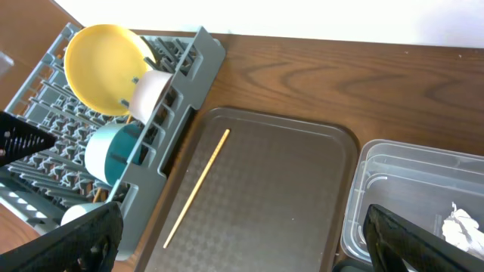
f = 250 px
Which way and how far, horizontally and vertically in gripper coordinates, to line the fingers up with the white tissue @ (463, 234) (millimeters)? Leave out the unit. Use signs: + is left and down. -261, 154
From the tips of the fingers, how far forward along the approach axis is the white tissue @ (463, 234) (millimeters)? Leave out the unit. 142
